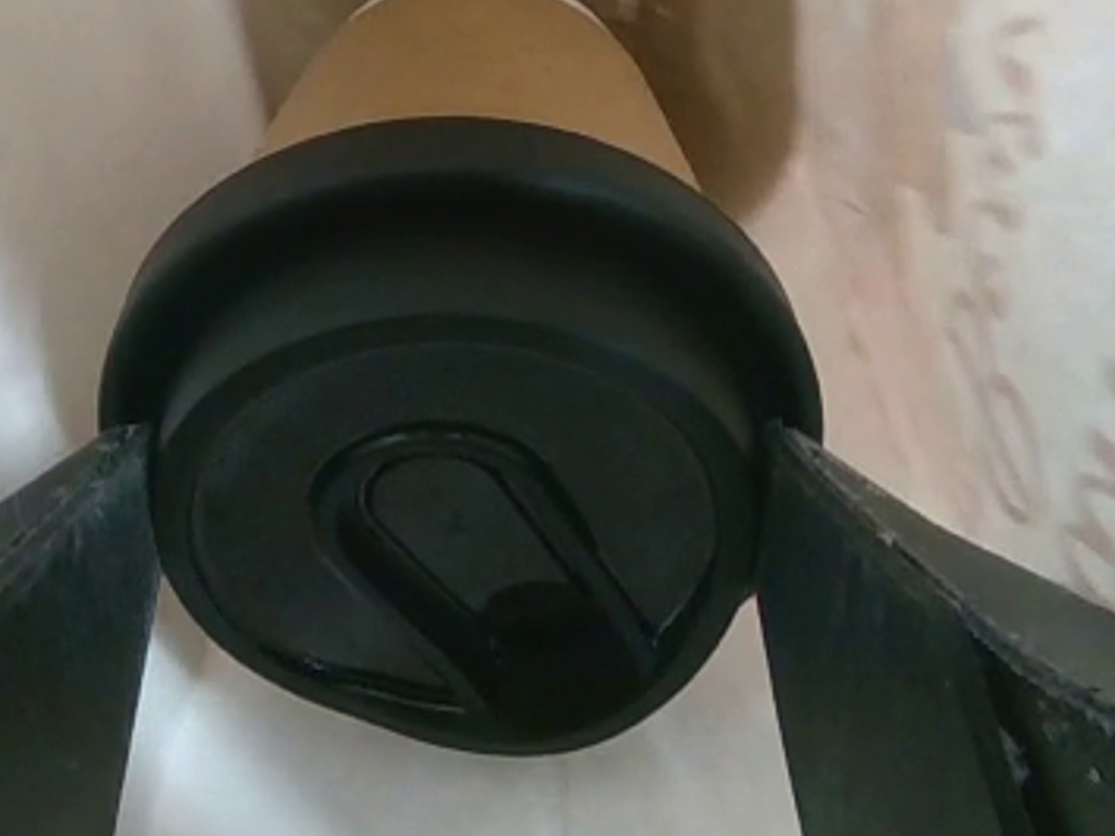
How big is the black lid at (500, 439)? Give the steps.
True span ≈ 7.3 cm
Edge pixels: (135, 282), (756, 550)
Apparent span = √((756 - 135)² + (550 - 282)²) = 676 px
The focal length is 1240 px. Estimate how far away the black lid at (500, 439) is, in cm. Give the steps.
Depth = focal length · true span / apparent span = 1240 · 7.3 / 676 = 13.4 cm
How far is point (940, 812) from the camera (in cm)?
8.4
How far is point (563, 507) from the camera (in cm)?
13.2
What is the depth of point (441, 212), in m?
0.126
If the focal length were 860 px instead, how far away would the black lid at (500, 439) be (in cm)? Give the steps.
Depth = focal length · true span / apparent span = 860 · 7.3 / 676 = 9.3 cm
